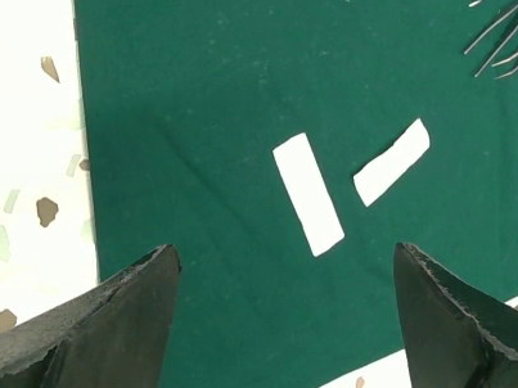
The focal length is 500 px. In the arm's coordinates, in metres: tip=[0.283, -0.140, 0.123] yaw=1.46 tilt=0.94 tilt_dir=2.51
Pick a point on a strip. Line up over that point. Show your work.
Strip: pixel (296, 161)
Spot straight below the gripper: (161, 204)
Gap right in the image ~ 0.076 m
Gap up in the image ~ 0.019 m
Image right, in the arm's axes = (cos(yaw), sin(yaw)) = (cos(1.46), sin(1.46)) = (0.111, 0.994)
Image up, in the arm's axes = (-sin(yaw), cos(yaw)) = (-0.994, 0.111)
Move = gap right * image right + gap up * image up = 0.076 * (0.111, 0.994) + 0.019 * (-0.994, 0.111) = (-0.010, 0.078) m
Goal = tip + move = (0.283, -0.140) + (-0.010, 0.078) = (0.273, -0.062) m
Distance to move = sqrt((-0.010)**2 + 0.078**2) = 0.079 m
Lined up already (within 0.02 m)? 0.079 >= 0.02, so no
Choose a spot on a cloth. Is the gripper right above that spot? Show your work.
Cloth: pixel (264, 0)
Spot straight below the gripper: (161, 204)
Gap right in the image ~ 0.055 m
Gap up in the image ~ 0.104 m
Image right, in the arm's axes = (cos(yaw), sin(yaw)) = (cos(1.46), sin(1.46)) = (0.111, 0.994)
Image up, in the arm's axes = (-sin(yaw), cos(yaw)) = (-0.994, 0.111)
Move = gap right * image right + gap up * image up = 0.055 * (0.111, 0.994) + 0.104 * (-0.994, 0.111) = (-0.097, 0.066) m
Goal = tip + move = (0.283, -0.140) + (-0.097, 0.066) = (0.186, -0.074) m
Distance to move = sqrt((-0.097)**2 + 0.066**2) = 0.117 m
Lined up (within 0.02 m)? 0.117 >= 0.02, so no
